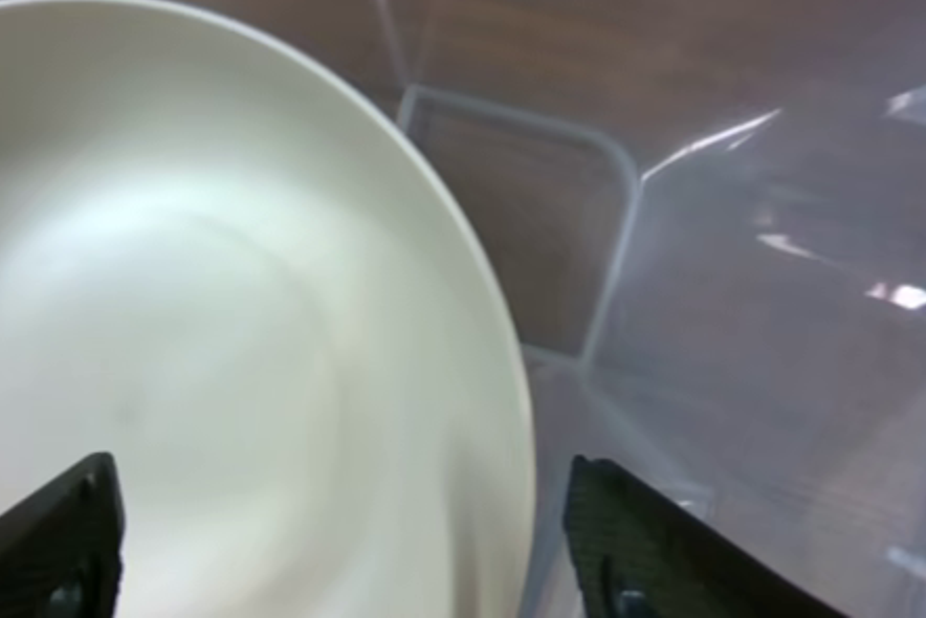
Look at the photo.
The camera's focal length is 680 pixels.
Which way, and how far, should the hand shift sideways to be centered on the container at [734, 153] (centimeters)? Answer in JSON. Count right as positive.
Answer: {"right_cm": 11.0}
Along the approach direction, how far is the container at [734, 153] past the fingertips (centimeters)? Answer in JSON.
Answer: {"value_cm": 12.3}
